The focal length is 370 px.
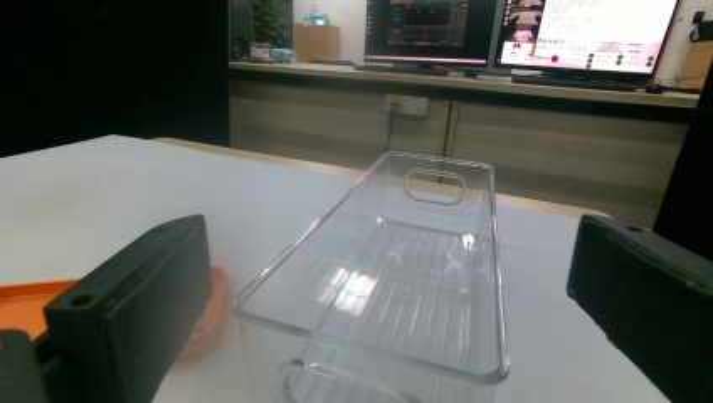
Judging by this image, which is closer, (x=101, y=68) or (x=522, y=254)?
(x=522, y=254)

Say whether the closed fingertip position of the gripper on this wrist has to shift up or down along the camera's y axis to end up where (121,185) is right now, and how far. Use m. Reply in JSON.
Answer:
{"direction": "up", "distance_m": 0.028}

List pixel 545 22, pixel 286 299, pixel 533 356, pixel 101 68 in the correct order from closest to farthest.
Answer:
1. pixel 286 299
2. pixel 533 356
3. pixel 101 68
4. pixel 545 22

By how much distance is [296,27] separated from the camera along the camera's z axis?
327.7 cm

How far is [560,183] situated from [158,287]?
1.60 metres

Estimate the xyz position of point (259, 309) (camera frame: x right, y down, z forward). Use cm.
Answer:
(-4.2, 4.8, 16.1)

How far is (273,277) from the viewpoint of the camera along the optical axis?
0.540ft

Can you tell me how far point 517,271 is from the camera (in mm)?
303

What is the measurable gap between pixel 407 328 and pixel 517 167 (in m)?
1.38

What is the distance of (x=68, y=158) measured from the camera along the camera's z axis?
1.675 feet

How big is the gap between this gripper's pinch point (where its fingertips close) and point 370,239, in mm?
226

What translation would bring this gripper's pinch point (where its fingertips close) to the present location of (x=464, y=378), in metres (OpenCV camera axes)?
(0.026, 0.048, 0.003)

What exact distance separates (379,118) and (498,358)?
1478mm

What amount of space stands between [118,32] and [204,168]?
1.20m

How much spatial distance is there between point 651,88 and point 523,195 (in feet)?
1.92

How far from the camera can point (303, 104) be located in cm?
162.6

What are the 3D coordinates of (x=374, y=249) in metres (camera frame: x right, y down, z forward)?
(0.017, 0.042, 0.322)

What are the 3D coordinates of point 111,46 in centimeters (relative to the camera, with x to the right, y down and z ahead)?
(-88.2, -56.7, 131.3)

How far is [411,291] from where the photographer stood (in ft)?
0.88

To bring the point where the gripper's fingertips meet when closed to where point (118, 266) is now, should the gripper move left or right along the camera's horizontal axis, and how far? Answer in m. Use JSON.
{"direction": "left", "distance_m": 0.050}

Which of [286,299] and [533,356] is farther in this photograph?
[533,356]

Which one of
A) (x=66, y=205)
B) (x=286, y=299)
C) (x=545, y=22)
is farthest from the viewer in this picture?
(x=545, y=22)

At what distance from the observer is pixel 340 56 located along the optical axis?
326.6 centimetres

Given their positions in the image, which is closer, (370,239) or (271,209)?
(370,239)

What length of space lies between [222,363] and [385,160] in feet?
0.71

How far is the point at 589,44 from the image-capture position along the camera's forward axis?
1.44m

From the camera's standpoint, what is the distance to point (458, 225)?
1.175 ft
